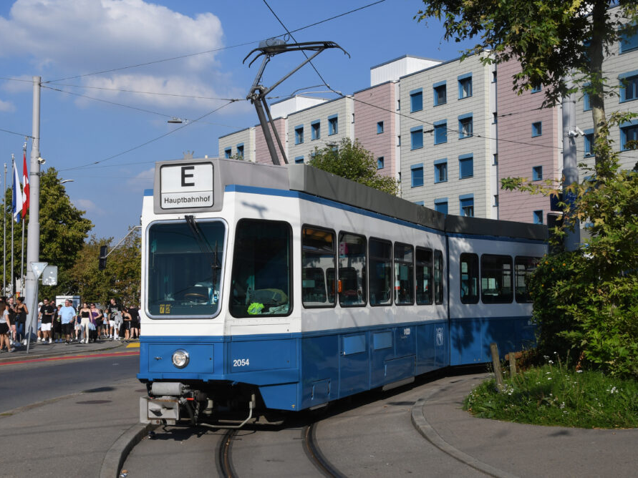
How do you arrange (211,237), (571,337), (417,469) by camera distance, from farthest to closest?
(571,337) > (211,237) > (417,469)

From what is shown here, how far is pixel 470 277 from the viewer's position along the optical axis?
621 inches

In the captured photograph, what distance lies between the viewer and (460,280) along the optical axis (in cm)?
1546

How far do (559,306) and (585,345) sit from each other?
0.64 meters

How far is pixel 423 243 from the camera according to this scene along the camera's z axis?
45.5 ft

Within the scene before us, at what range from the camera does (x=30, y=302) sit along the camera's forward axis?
25028 mm

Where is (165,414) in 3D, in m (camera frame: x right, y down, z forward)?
(-1.63, 1.86, 8.55)

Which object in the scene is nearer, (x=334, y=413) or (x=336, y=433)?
(x=336, y=433)

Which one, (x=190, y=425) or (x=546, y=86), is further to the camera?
(x=546, y=86)

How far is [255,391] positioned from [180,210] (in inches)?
87.0

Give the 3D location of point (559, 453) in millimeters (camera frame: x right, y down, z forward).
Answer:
(2298, 2048, 7768)

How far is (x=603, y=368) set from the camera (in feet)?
33.6

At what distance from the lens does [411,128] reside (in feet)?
166

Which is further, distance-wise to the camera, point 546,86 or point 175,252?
point 546,86

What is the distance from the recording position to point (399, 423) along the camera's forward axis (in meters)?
10.1

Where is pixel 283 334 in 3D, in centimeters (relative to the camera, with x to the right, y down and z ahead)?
(-40, 109, 927)

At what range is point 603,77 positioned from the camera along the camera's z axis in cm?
1064

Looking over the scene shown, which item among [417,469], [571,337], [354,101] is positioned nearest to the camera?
[417,469]

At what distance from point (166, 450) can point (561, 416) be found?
14.4 feet

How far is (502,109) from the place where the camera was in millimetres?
44520

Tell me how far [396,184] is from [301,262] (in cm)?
3799

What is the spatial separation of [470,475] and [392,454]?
3.91ft

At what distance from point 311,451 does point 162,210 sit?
10.3 ft
